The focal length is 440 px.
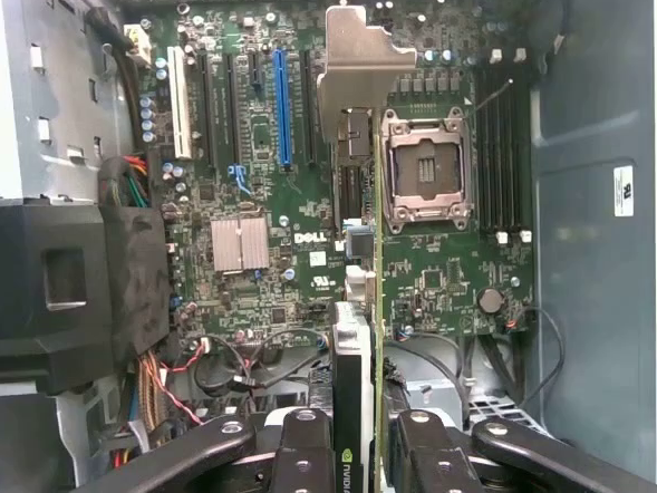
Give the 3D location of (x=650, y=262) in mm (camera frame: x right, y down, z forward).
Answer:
(179, 9, 238)

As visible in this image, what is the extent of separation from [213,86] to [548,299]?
324mm

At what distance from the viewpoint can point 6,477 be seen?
0.831ft

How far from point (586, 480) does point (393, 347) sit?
0.961 ft

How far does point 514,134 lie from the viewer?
1.206 ft

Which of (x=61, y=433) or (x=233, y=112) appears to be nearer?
(x=61, y=433)

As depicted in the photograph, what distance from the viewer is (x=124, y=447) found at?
0.255 metres

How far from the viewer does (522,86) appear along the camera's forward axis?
36.3cm

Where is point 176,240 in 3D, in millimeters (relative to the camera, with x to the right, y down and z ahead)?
(-125, -5, 364)

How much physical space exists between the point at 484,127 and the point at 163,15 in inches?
10.93

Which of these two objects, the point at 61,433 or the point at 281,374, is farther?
the point at 281,374

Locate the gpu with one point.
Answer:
(355, 344)

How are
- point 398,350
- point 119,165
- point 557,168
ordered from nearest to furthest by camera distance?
point 119,165 < point 557,168 < point 398,350

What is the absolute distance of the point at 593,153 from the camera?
0.953 feet

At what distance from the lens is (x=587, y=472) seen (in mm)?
83

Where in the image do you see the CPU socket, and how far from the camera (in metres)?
(424, 176), 0.365 metres

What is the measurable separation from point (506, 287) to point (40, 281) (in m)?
0.339

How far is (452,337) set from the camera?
0.387 meters

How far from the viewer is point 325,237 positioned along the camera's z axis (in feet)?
1.208
